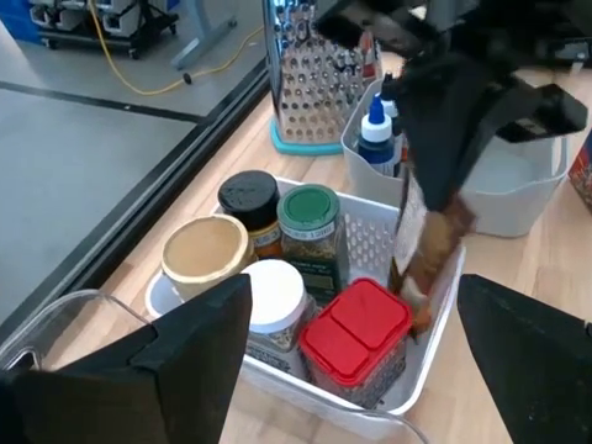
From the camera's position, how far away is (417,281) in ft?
0.80

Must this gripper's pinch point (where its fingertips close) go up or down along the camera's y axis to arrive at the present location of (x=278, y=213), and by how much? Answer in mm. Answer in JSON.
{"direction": "up", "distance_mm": 26}

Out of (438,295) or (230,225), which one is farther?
(230,225)

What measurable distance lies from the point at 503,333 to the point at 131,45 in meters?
3.17

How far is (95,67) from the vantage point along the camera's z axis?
2.83 m

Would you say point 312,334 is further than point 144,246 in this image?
No

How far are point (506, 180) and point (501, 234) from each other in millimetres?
83

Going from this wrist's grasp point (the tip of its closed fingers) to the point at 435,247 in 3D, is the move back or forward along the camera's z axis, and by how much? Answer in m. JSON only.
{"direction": "forward", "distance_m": 0.112}

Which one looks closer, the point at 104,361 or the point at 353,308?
the point at 104,361

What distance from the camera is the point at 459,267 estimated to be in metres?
0.26

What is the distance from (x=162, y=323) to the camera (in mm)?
77

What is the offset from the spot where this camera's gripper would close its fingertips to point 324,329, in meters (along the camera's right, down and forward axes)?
(0.001, 0.046, 0.135)

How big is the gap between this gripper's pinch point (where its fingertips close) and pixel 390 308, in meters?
0.15

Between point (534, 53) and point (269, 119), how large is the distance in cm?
39.1

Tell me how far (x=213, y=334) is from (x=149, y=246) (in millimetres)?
378

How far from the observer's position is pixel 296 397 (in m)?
0.26

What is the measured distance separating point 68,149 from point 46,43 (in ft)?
5.04

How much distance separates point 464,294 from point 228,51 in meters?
2.95

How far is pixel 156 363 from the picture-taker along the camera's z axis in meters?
0.06

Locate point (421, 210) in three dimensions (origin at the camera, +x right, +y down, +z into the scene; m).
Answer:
(0.074, -0.007, 0.230)

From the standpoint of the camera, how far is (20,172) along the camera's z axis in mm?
2105

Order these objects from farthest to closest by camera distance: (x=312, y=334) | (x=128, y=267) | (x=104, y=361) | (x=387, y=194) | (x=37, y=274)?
(x=37, y=274) > (x=128, y=267) > (x=387, y=194) > (x=312, y=334) > (x=104, y=361)

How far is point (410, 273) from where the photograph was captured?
9.66 inches

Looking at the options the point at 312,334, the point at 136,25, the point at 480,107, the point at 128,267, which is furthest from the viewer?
the point at 136,25

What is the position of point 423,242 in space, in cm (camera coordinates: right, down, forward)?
(7.4, 1.2, 22.6)

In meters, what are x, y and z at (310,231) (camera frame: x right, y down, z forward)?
(0.010, 0.006, 0.270)

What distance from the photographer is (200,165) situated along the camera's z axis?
1.658 ft
